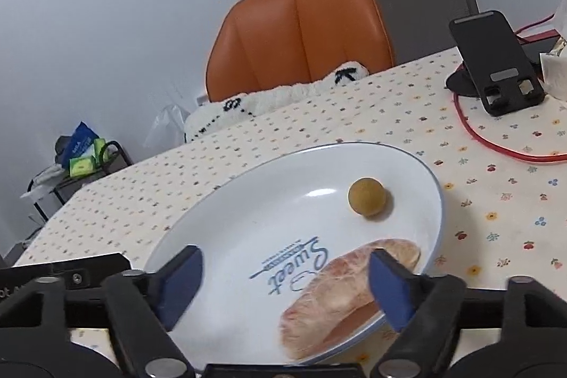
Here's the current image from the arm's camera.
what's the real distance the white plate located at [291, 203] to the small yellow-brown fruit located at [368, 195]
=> 8.0 cm
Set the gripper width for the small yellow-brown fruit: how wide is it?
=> 2.7 cm
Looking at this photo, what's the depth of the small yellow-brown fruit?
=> 25.8 cm
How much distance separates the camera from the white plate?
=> 31.9 cm
